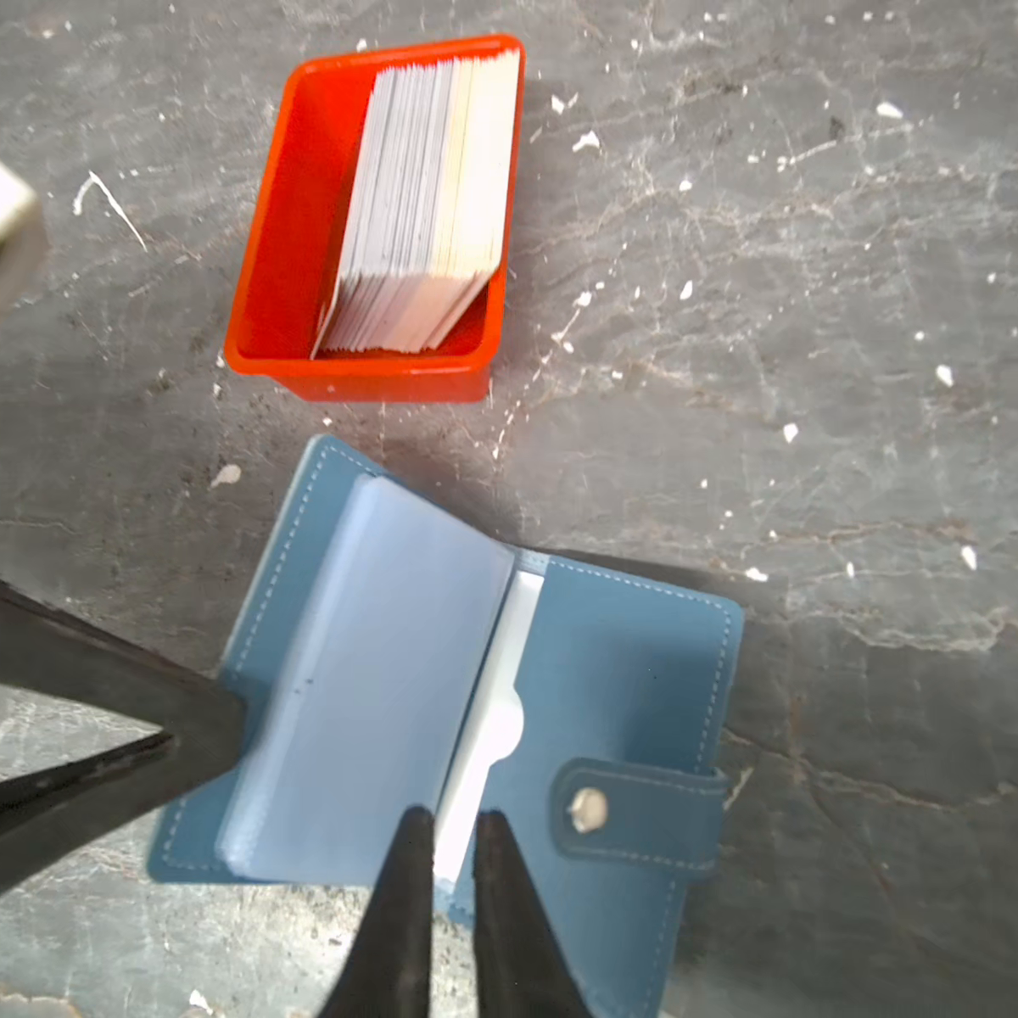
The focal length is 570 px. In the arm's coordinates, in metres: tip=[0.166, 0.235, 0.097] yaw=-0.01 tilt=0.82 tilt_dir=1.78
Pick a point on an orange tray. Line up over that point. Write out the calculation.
Orange tray: at (282, 221)
Going straight down, the gripper lands at: (504, 786)
Gap right in the image ≈ -0.078 m
Gap up in the image ≈ 0.186 m
Image right, in the arm's axes = (cos(yaw), sin(yaw)) = (cos(-0.01), sin(-0.01)) = (1.000, -0.010)
Image up, in the arm's axes = (-sin(yaw), cos(yaw)) = (0.010, 1.000)
Move = gap right × image right + gap up × image up = -0.078 × (1.000, -0.010) + 0.186 × (0.010, 1.000) = (-0.076, 0.187) m
Target = tip + move = (0.166, 0.235) + (-0.076, 0.187) = (0.090, 0.422) m
Distance to move = √((-0.076)² + 0.187²) = 0.202 m
Lined up before moving (within 0.02 m)? 0.202 ≥ 0.02, so no
